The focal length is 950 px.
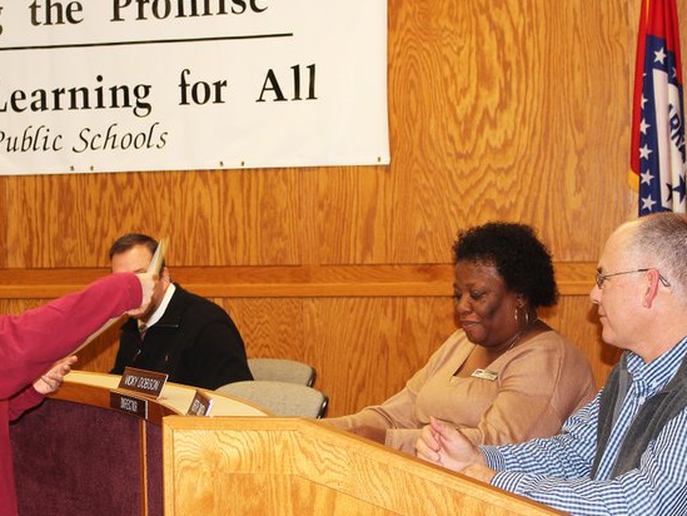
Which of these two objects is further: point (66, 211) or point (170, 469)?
point (66, 211)

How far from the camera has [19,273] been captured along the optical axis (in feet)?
17.5

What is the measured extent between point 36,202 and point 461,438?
12.0ft

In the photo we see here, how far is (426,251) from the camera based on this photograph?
5.01 metres

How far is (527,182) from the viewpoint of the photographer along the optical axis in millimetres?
4907

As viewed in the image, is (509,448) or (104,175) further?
(104,175)

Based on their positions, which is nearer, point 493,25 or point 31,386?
point 31,386

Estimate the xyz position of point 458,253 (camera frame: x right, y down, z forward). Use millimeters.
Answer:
(410, -16, 3432)

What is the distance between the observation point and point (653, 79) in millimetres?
4592

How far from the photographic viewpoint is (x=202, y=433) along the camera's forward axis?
159 cm

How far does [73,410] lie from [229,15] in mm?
2972

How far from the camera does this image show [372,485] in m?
1.50

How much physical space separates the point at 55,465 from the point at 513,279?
1635 millimetres

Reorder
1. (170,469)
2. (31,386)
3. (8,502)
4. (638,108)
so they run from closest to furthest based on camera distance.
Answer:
(170,469) < (8,502) < (31,386) < (638,108)

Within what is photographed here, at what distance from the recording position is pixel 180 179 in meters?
5.16

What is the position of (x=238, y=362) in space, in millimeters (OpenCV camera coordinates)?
(-431, 428, 3879)

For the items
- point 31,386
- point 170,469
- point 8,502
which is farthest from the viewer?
point 31,386

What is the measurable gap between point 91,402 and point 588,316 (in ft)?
9.96

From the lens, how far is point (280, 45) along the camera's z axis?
5022 millimetres

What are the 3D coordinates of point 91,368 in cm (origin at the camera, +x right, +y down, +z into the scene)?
(-143, 63, 532)

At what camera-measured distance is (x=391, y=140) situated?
4998mm

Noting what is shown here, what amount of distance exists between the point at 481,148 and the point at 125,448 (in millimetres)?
2993

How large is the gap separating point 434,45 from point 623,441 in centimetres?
316
